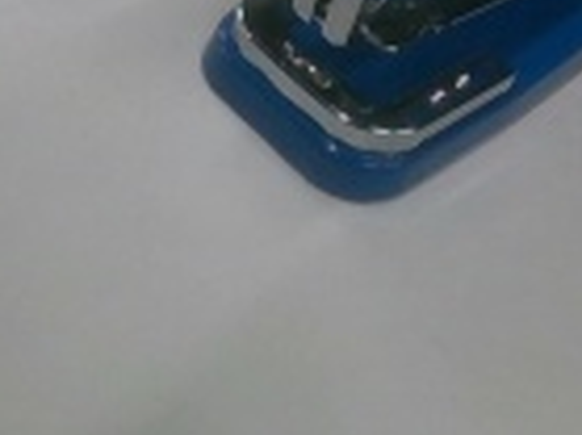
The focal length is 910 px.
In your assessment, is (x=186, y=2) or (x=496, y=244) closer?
(x=496, y=244)

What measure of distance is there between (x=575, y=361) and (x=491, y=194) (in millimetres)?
42

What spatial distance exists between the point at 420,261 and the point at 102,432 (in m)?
0.075

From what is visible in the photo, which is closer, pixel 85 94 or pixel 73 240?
pixel 73 240

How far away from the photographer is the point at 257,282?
17.7 cm

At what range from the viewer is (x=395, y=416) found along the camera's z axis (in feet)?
0.547

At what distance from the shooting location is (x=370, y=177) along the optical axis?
7.57 inches

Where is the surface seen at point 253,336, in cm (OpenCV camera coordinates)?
(-0.7, 2.2, 17.0)

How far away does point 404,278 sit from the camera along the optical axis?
0.186 metres

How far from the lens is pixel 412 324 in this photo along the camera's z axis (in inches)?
7.09

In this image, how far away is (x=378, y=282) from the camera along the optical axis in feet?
0.605

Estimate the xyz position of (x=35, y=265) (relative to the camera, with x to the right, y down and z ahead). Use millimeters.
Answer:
(-48, 9, 168)

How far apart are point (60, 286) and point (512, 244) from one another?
9.6 cm

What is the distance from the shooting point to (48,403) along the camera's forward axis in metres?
0.152

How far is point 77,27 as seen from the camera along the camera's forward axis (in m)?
0.209

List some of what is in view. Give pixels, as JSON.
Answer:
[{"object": "stapler", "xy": [441, 2]}]

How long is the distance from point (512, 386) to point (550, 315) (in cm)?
2.0

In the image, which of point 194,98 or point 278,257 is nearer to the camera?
point 278,257
